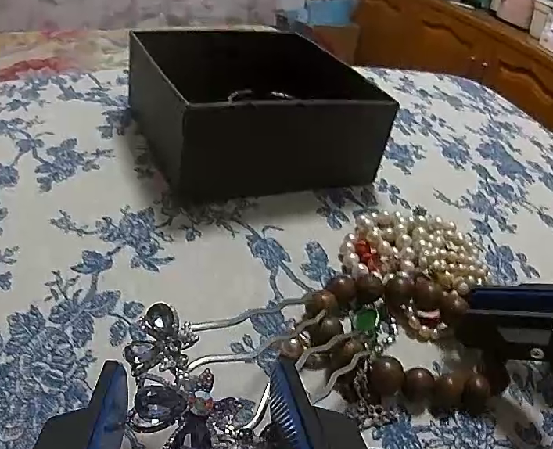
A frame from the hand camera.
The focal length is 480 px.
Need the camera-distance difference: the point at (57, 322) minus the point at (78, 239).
About -38 mm.
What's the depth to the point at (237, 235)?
About 235 mm.
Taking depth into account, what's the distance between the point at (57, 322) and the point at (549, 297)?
About 201 mm.
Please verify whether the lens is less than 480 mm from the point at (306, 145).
Yep.
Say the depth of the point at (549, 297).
About 177 mm.
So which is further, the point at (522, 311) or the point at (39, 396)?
The point at (522, 311).
